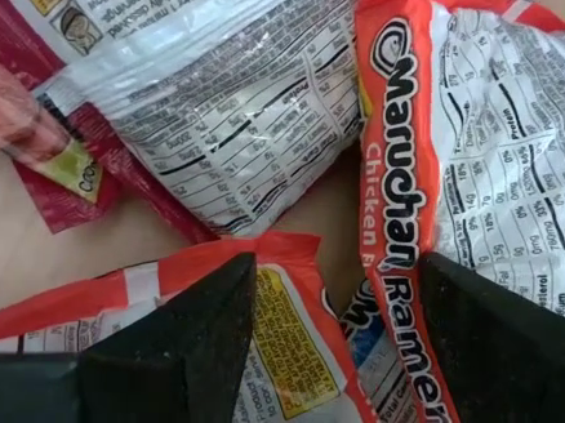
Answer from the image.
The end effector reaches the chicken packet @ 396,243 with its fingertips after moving 1.6 cm to the right, 0.7 cm up and 0.1 cm forward.
